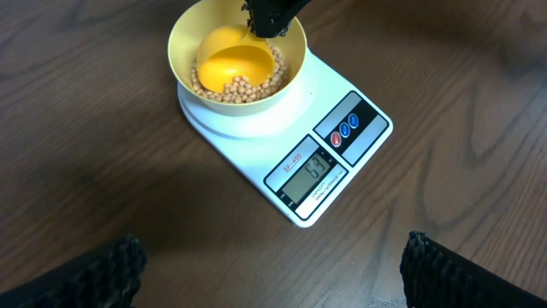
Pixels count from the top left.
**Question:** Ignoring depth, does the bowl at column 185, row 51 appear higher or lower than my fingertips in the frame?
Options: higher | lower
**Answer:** higher

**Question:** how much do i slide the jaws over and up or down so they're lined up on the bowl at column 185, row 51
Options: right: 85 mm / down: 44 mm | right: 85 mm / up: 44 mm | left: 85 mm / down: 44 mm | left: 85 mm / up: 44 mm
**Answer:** left: 85 mm / up: 44 mm

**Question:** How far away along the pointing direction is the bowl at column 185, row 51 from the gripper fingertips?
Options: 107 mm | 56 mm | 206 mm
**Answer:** 206 mm

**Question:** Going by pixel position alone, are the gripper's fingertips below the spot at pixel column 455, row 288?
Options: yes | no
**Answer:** no

